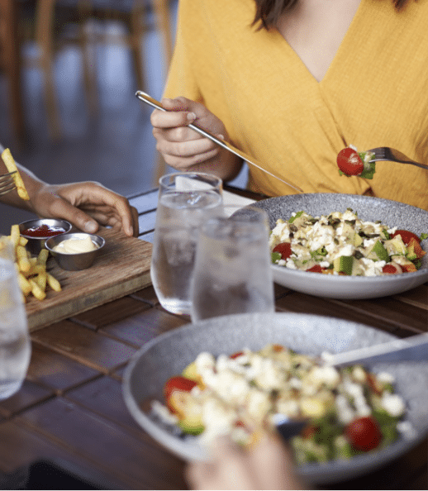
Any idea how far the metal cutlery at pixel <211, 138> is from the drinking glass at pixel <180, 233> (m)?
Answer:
0.322
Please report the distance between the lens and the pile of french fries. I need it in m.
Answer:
0.974
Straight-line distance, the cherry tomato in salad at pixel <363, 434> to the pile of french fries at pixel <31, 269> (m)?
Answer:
0.404
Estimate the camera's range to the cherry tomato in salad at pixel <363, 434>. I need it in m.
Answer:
0.727
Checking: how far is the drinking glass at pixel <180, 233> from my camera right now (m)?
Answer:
0.893
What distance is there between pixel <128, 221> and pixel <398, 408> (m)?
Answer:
0.482
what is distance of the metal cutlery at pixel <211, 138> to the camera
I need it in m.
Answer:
1.191
